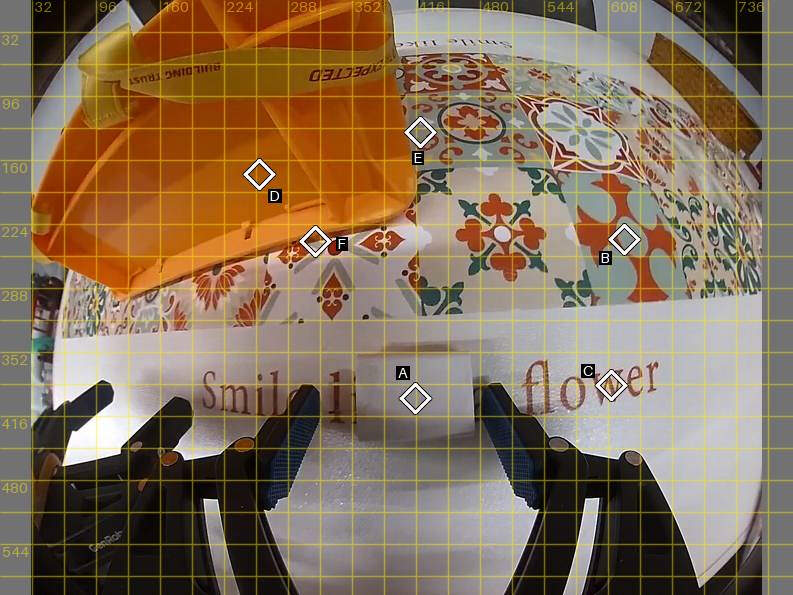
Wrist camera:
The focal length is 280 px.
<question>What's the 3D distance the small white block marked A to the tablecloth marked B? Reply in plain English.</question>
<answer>My estimate is 15.6 centimetres.</answer>
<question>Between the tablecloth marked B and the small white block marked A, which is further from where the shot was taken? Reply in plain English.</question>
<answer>the tablecloth</answer>
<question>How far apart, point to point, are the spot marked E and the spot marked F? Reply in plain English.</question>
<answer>I'd say 10.7 centimetres.</answer>
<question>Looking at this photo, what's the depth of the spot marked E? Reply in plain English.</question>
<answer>Its depth is about 16.8 centimetres.</answer>
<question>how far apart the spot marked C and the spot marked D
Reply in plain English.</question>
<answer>They're about 20.3 centimetres apart.</answer>
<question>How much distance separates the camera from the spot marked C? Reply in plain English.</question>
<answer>The depth is 11.2 centimetres.</answer>
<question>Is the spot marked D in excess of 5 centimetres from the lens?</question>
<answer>Yes</answer>
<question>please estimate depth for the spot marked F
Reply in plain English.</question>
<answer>The spot marked F sits about 15.5 centimetres away.</answer>
